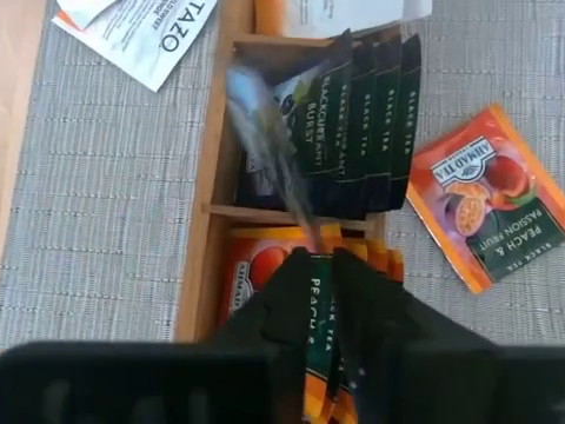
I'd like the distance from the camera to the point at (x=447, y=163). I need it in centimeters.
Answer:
20.0 cm.
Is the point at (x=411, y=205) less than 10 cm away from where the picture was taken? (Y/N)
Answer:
N.
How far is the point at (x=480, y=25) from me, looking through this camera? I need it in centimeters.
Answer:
20.9 cm.
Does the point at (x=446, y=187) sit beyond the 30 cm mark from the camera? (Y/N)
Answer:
N.
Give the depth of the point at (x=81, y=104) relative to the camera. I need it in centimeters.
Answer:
22.4 cm.
